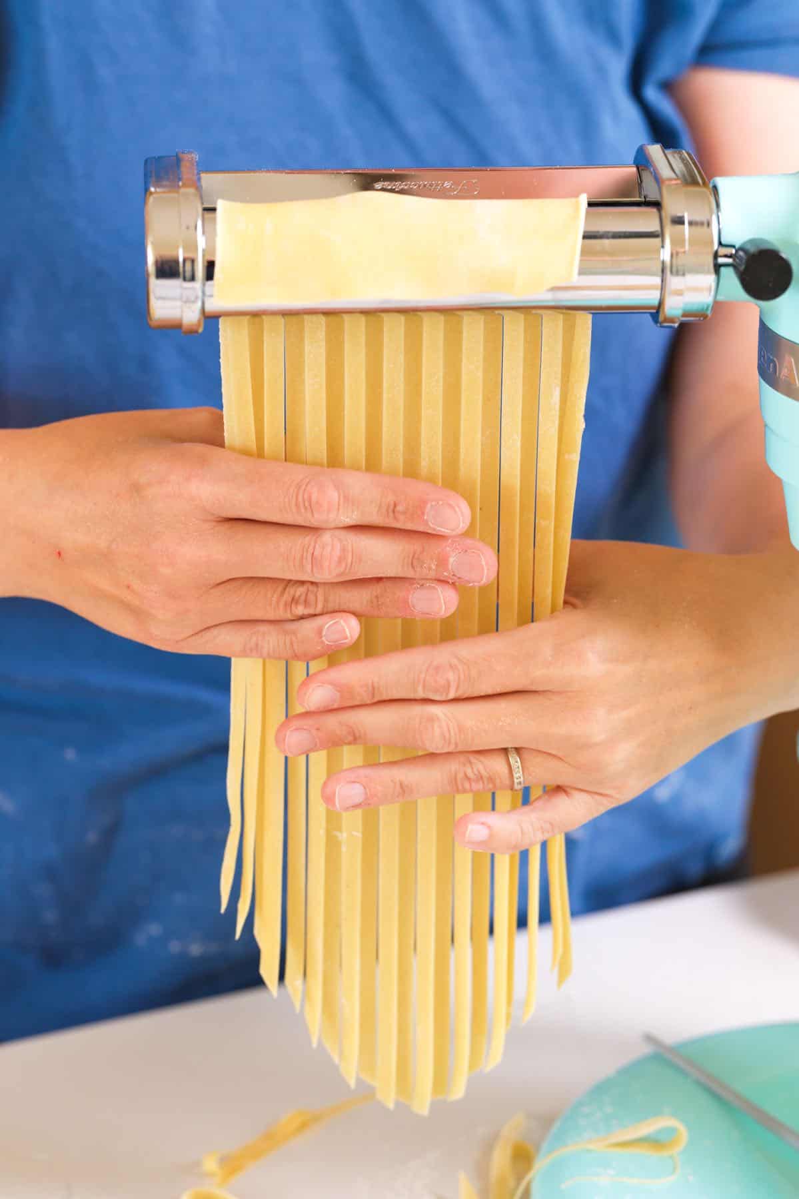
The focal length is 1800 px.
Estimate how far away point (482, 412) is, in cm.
76.5
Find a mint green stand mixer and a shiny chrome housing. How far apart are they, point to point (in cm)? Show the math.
Mint green stand mixer: at (780, 307), depth ~ 66.1 cm
Shiny chrome housing: at (616, 233), depth ~ 67.6 cm
Offset across the image ~ 6.6 cm
Depth offset = 67.6 - 66.1 = 1.5 cm
Total distance = sqrt(offset across the image**2 + depth offset**2) = sqrt(6.6**2 + 1.5**2) = 6.8 cm
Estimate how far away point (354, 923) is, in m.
0.833
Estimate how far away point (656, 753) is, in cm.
82.2
